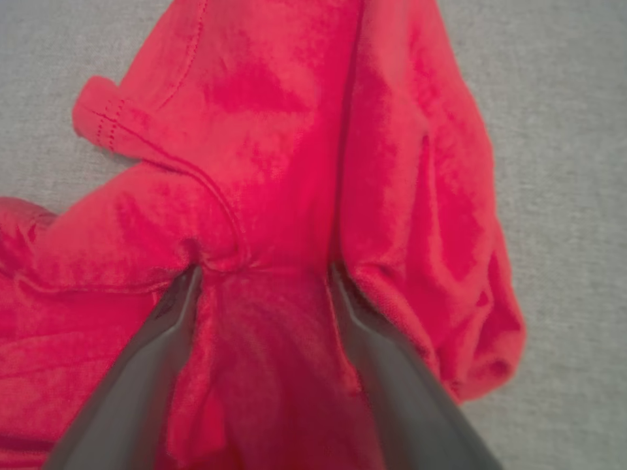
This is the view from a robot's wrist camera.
How far is the spot at pixel column 560, row 358 from where the picture was taken?
A: 7.6 cm
B: 11.0 cm
C: 16.0 cm
D: 5.2 cm
Answer: B
Let me check the distance from the spot at pixel column 586, row 21 to the spot at pixel column 565, row 156.
A: 6.2 cm
B: 3.0 cm
C: 8.9 cm
D: 4.3 cm
Answer: C
Say whether the spot at pixel column 586, row 21 is located less than 9 cm from the camera that shot this.
A: No
B: Yes
Answer: A
What's the depth of the spot at pixel column 574, row 198 in this frame?
A: 13.0 cm
B: 20.0 cm
C: 30.8 cm
Answer: A
How far away from the viewer does the spot at pixel column 565, row 156 sit?
A: 7.3 cm
B: 13.6 cm
Answer: B
Tell me the distance from the camera to the spot at pixel column 73, row 46.
A: 47.7 cm
B: 25.3 cm
C: 13.4 cm
D: 7.1 cm
Answer: C
